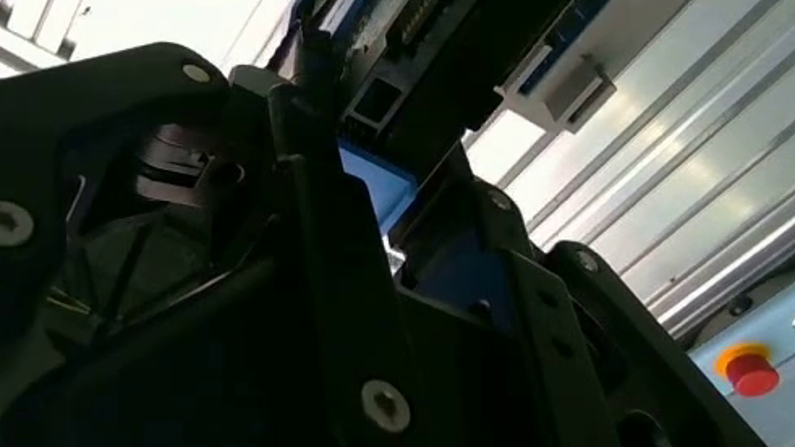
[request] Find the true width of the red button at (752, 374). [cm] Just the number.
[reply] 2.7
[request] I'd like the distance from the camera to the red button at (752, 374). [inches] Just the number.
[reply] 16.7
